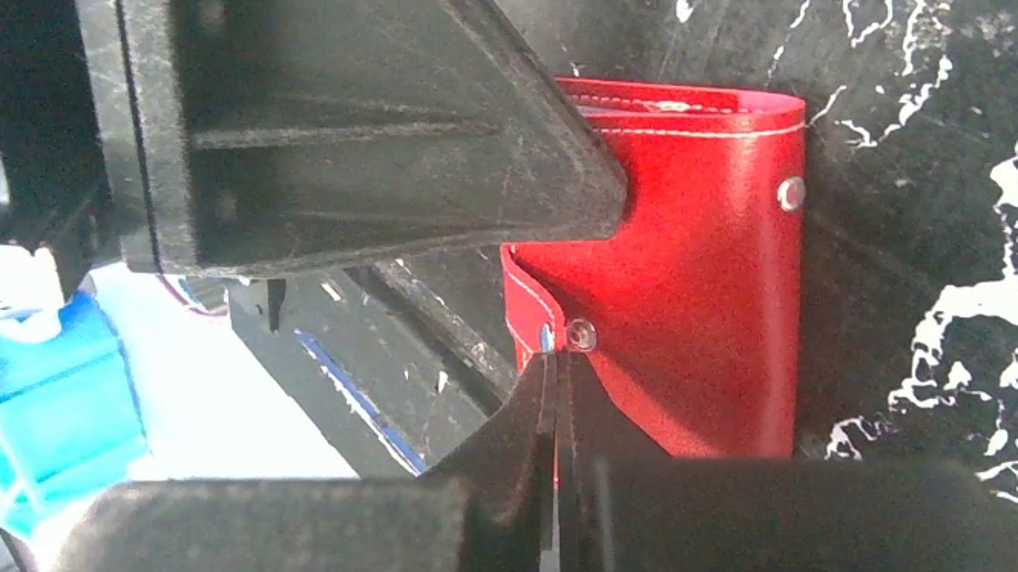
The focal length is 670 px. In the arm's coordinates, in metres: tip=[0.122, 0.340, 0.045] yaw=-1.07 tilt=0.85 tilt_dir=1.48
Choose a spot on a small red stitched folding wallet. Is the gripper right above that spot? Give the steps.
Small red stitched folding wallet: at (683, 289)
Where the gripper would land: (644, 315)
Gap right in the image ≈ 0.022 m
Gap up in the image ≈ 0.022 m
Image right, in the arm's axes = (cos(yaw), sin(yaw)) = (cos(-1.07), sin(-1.07)) = (0.480, -0.877)
Image up, in the arm's axes = (-sin(yaw), cos(yaw)) = (0.877, 0.480)
Move = gap right × image right + gap up × image up = 0.022 × (0.480, -0.877) + 0.022 × (0.877, 0.480) = (0.030, -0.009) m
Goal = tip + move = (0.122, 0.340) + (0.030, -0.009) = (0.152, 0.331) m
Length of the move = √(0.030² + (-0.009)²) = 0.031 m
Lined up (within 0.02 m)? 0.031 ≥ 0.02, so no
